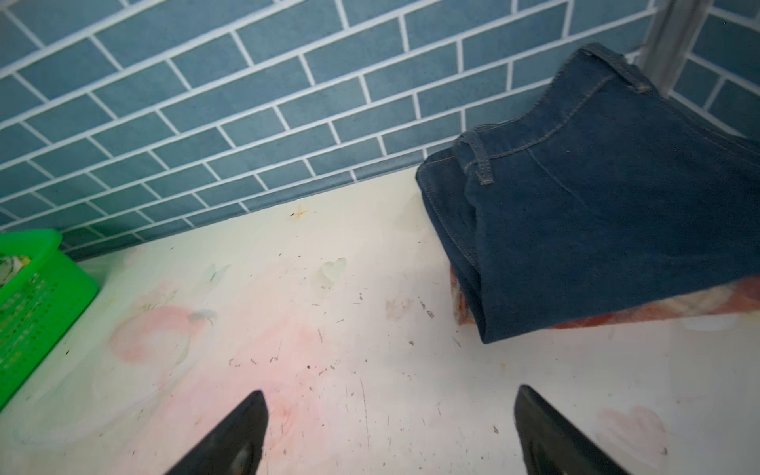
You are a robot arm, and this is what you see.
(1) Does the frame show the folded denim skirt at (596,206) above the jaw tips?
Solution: Yes.
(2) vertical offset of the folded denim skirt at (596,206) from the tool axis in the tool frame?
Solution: 2.3 cm up.
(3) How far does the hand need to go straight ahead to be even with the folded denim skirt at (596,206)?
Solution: 13.0 cm.
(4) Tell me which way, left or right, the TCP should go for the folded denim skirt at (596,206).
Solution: Right.
